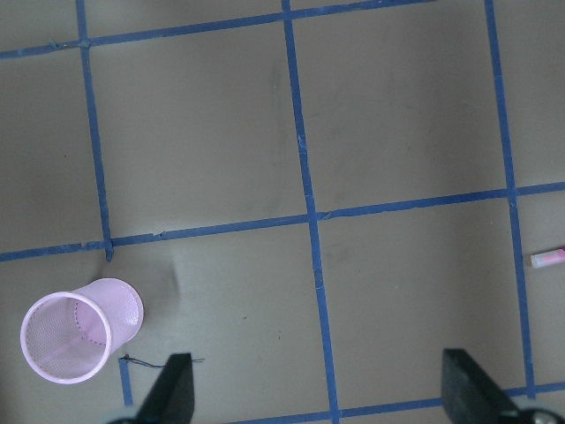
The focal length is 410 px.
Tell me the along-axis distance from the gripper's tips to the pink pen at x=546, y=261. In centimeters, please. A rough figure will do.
32
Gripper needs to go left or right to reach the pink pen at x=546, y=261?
right
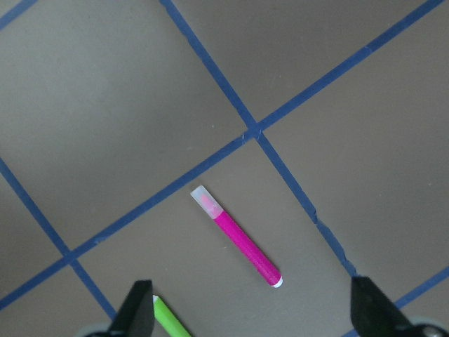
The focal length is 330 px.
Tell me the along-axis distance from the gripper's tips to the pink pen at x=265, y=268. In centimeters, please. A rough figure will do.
17
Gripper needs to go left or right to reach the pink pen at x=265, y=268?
right
